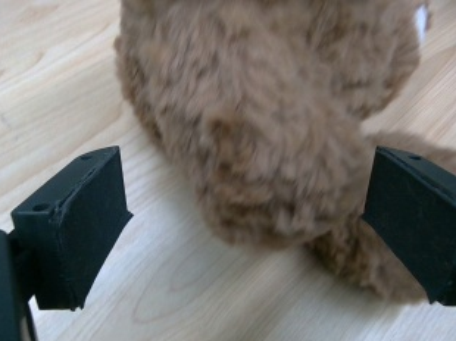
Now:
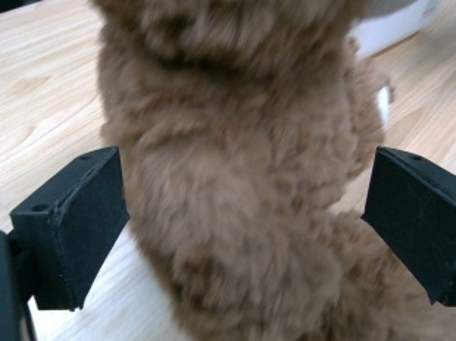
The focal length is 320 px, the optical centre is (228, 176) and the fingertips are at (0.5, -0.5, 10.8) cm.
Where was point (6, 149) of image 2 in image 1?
[15, 73]
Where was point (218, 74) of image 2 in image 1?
out of view
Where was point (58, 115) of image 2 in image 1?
[68, 42]
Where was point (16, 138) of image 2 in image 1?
[26, 64]
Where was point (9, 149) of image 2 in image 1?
[18, 73]
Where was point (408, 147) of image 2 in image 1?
[440, 84]
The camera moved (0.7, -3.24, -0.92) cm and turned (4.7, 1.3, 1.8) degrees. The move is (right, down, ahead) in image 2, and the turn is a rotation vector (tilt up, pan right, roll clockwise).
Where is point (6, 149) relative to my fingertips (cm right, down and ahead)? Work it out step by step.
Match in image 1: (15, 73)
Lens distortion: small
Without the rotation = (15, 73) rotated by (-4.7, -1.3, -1.8) degrees = (6, 107)
Shift in y = 107 − 149 = -42 px
Pixels from centre = 107 − 176 = -69 px
Depth = (focal length × move down − pixels from centre × move ahead) / shift = (320 × (-3.24) − (-69) × (-0.92)) / (-42) = (-1036.8 − 63.48) / (-42) = -1100.28 / (-42) = 26.2 cm
Right of the camera ≈ -18.3 cm
Down from the camera ≈ -2.3 cm
From the fingertips = (right, down, depth) − fingertips = (-18.3, -2.3, 26.2) − (0.5, -0.5, 10.8) = (-18.8, -1.8, 15.4) cm
If I closed now, would that point be between the fingertips? no
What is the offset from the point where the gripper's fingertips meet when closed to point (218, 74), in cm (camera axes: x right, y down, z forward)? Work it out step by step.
Match in image 1: out of view, so can't triangulate
Estimated depth ≈ 11.6 cm
Right of the camera = (x − centre x) × depth / focal length = (218 − 228) × 11.6 / 320 = -0.4 cm
Down from the camera = (y − centre y) × depth / focal length = (74 − 176) × 11.6 / 320 = -3.7 cm
From the fingertips = (right, down, depth) − fingertips = (-0.4, -3.7, 11.6) − (0.5, -0.5, 10.8) = (-0.9, -3.2, 0.8) cm
If I closed now, would that point be between the fingertips? no
